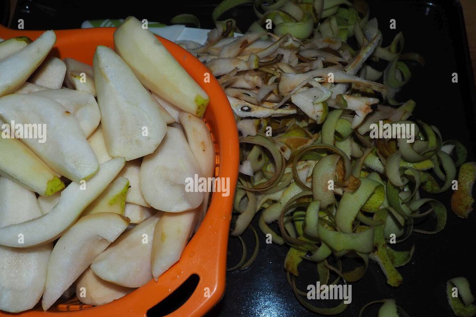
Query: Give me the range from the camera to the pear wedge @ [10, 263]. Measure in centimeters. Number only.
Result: 43.6
